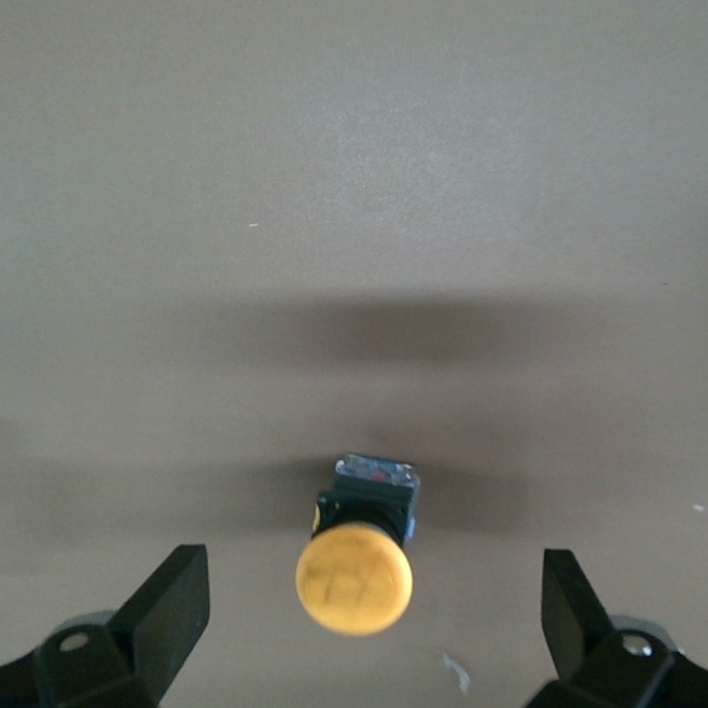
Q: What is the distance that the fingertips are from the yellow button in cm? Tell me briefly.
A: The gap is 2.7 cm.
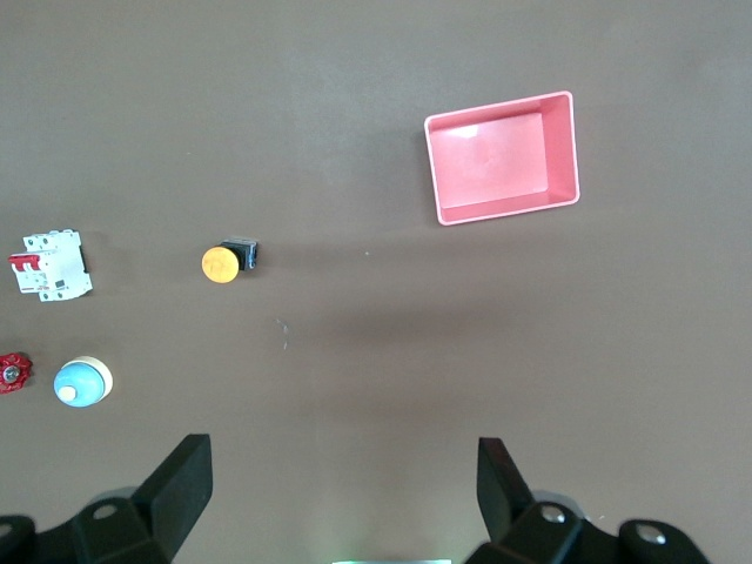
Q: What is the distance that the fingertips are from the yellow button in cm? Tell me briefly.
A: The gap is 35.7 cm.
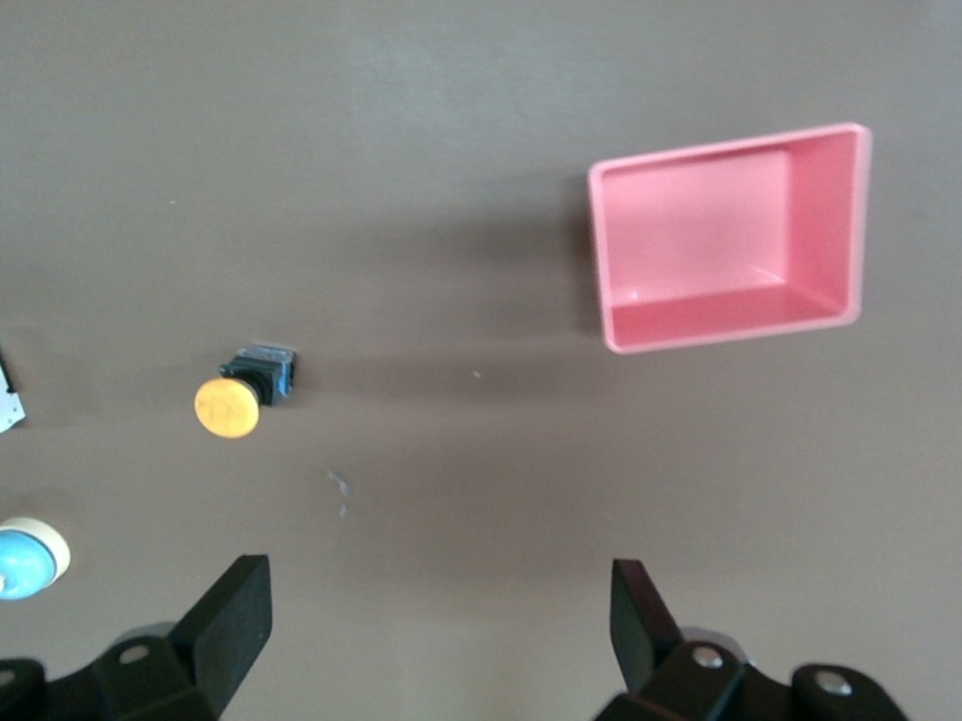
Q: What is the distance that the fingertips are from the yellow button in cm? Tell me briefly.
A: The gap is 24.0 cm.
